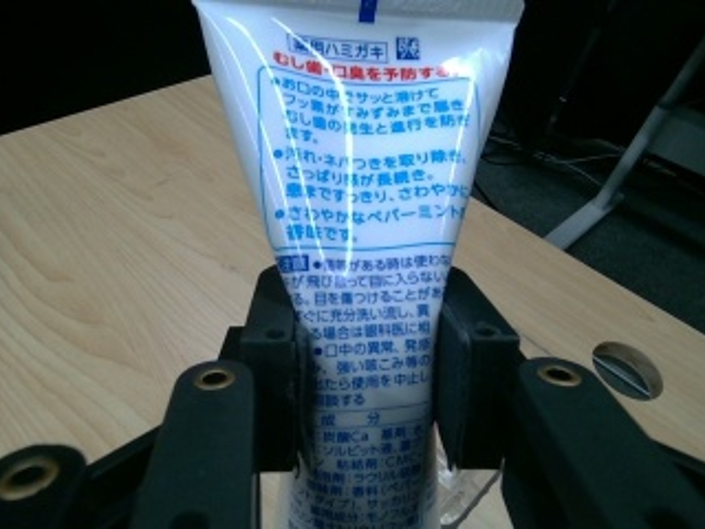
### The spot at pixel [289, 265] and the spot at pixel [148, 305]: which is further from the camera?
It would be the spot at pixel [148, 305].

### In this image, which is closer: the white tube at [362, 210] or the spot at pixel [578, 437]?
The spot at pixel [578, 437] is closest.

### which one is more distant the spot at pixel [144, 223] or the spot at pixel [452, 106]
I think the spot at pixel [144, 223].

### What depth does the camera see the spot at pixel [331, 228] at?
About 3.2 in.

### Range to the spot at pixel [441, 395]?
Somewhere near 3.4 in.

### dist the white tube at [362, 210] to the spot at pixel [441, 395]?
About 1.4 in.

